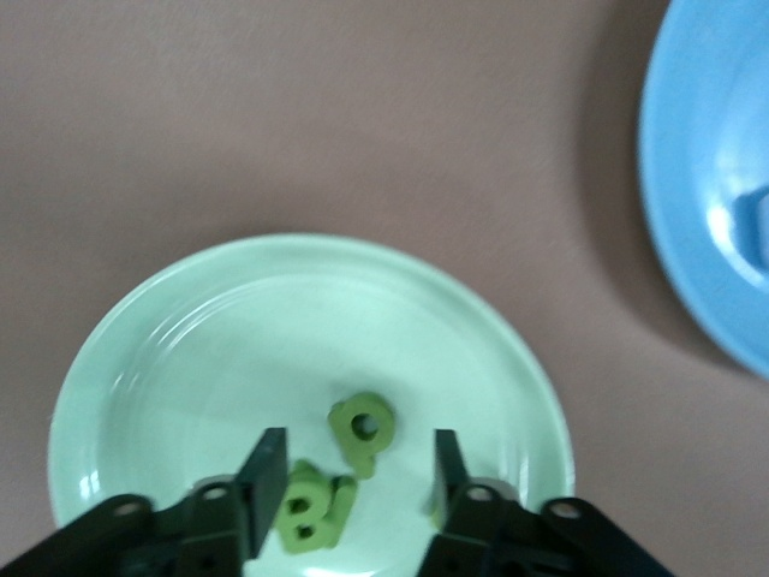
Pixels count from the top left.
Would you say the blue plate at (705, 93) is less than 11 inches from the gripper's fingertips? yes
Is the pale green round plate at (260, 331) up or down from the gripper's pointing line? up
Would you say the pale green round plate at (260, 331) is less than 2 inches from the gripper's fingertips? no
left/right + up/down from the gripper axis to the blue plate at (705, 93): 4.8 inches right, 5.2 inches up
